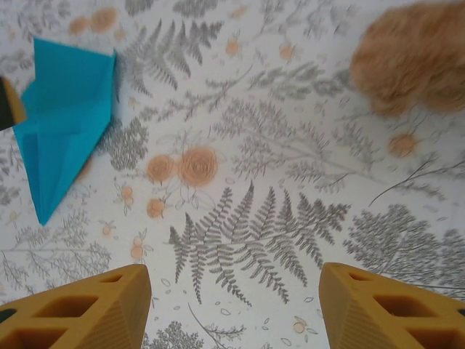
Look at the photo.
to point at the teddy bear how must the gripper move in left right and up down
In inches, please.
Answer:
4.2 right; 2.2 up
What do the fingertips have to move, sideways, up/down and forward/back, to reach the blue paper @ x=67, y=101, in inches?
Answer:
7.3 left; 0.2 up; 9.8 forward
Would a 9.8 inches advance of the TCP along its approach vector fall short of the teddy bear?
Answer:
no
